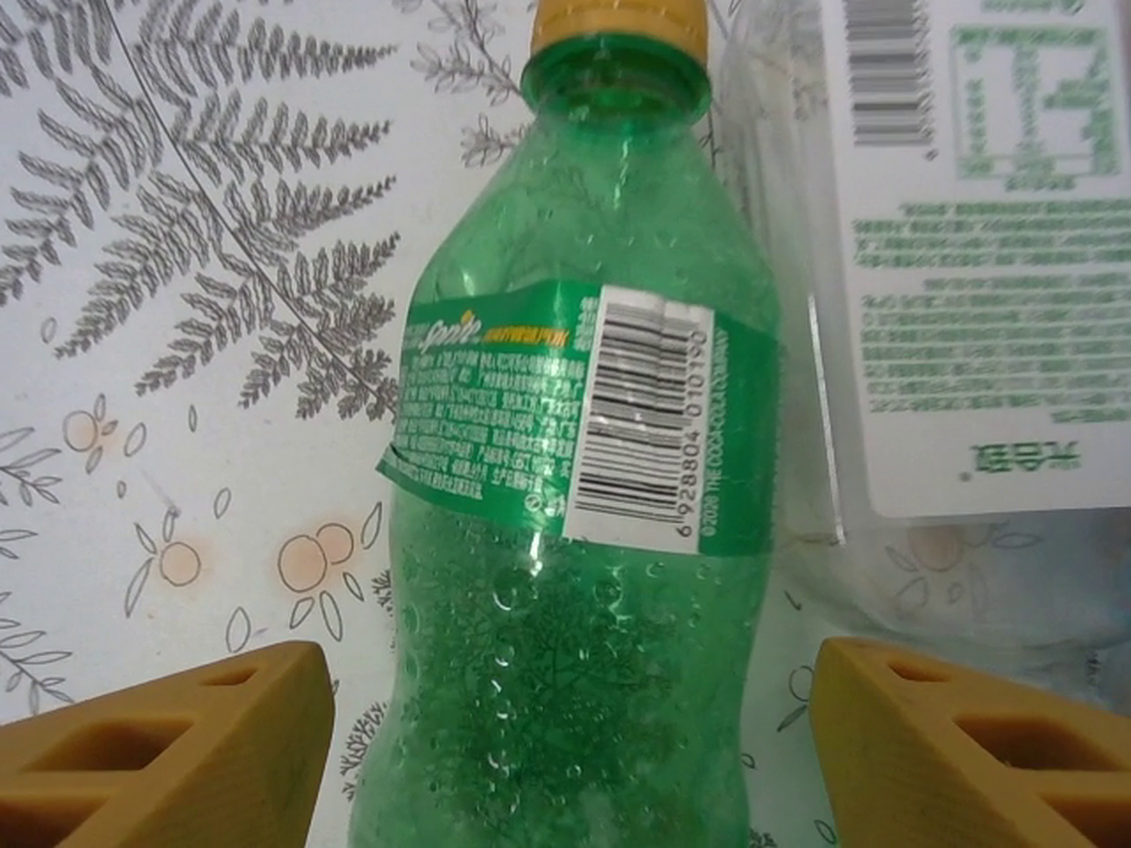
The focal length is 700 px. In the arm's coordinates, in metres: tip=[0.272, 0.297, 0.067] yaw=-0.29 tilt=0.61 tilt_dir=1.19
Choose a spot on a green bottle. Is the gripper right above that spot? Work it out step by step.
Green bottle: pixel (584, 530)
Going straight down, the gripper lands at: (571, 676)
Error right in the image ≈ 0.000 m
Error up in the image ≈ 0.020 m
Image right, in the arm's axes = (cos(yaw), sin(yaw)) = (cos(-0.29), sin(-0.29)) = (0.958, -0.286)
Image up, in the arm's axes = (-sin(yaw), cos(yaw)) = (0.286, 0.958)
Move = error right * image right + error up * image up = 0.000 * (0.958, -0.286) + 0.020 * (0.286, 0.958) = (0.006, 0.019) m
Target = tip + move = (0.272, 0.297) + (0.006, 0.019) = (0.278, 0.316) m
Length of the move = sqrt(0.006^2 + 0.019^2) = 0.01992 m
Lined up (within 0.02 m)? 0.01992 < 0.02, so yes
